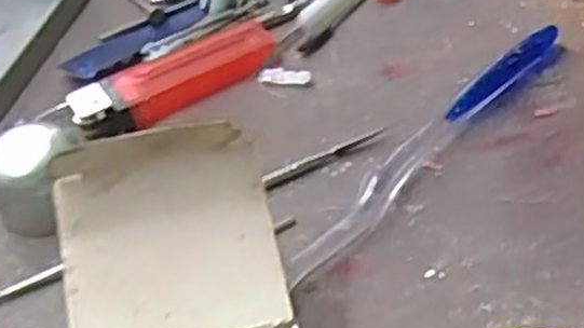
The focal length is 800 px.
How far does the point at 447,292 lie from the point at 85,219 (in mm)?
109

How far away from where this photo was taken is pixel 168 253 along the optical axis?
22.1cm

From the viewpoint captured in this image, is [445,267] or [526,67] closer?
[445,267]

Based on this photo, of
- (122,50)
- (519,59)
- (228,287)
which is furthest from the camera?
(122,50)

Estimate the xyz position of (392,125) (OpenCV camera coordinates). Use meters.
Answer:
(0.038, -0.014, 0.302)

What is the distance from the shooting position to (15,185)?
0.28 meters

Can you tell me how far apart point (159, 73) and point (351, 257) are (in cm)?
11.1

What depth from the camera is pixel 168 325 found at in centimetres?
21.3

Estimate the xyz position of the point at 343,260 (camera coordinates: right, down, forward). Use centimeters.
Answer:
(1.7, 3.1, 26.5)

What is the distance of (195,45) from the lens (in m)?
0.33

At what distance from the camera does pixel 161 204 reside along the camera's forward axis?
0.737 feet

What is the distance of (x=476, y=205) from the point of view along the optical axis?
0.897ft

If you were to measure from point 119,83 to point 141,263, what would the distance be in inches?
4.48

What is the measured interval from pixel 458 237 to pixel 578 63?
10.2 centimetres

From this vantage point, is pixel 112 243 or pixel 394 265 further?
pixel 394 265

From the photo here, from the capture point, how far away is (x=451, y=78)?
1.052ft

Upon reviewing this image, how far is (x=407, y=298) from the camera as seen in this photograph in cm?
25.4

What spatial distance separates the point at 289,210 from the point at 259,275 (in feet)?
0.21

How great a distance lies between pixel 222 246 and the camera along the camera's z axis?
8.75 inches

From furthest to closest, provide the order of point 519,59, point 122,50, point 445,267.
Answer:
point 122,50
point 519,59
point 445,267

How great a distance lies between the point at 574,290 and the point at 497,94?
3.40 inches

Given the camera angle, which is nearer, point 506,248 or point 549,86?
point 506,248

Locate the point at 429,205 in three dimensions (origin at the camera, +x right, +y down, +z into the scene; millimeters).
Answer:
(47, 14, 275)
